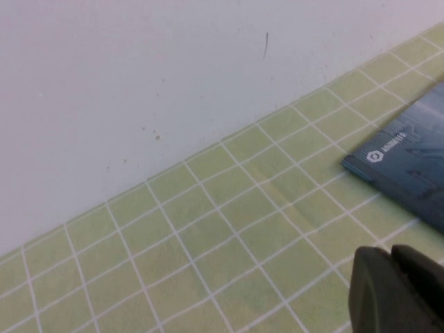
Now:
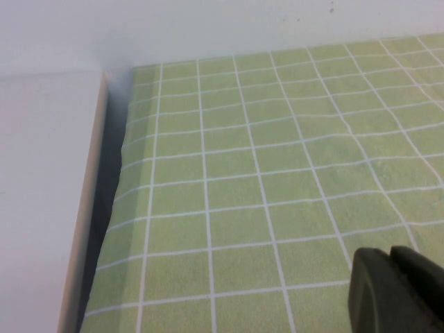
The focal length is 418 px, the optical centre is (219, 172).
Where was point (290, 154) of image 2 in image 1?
out of view
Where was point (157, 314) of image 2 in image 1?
out of view
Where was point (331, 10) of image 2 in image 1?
[158, 138]
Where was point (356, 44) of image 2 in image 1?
[197, 158]
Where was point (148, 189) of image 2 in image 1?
out of view
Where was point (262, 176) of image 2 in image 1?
out of view
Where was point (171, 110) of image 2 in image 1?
out of view
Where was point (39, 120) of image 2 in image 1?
out of view
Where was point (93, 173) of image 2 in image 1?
out of view
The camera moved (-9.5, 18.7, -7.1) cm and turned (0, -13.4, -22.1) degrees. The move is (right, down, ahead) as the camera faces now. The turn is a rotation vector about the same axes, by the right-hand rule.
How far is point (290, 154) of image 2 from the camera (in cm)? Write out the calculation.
Same point in image 1: out of view, so can't triangulate
Depth by eye ~ 44.7 cm
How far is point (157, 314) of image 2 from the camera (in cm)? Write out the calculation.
Same point in image 1: out of view, so can't triangulate
Depth by eye ~ 31.7 cm
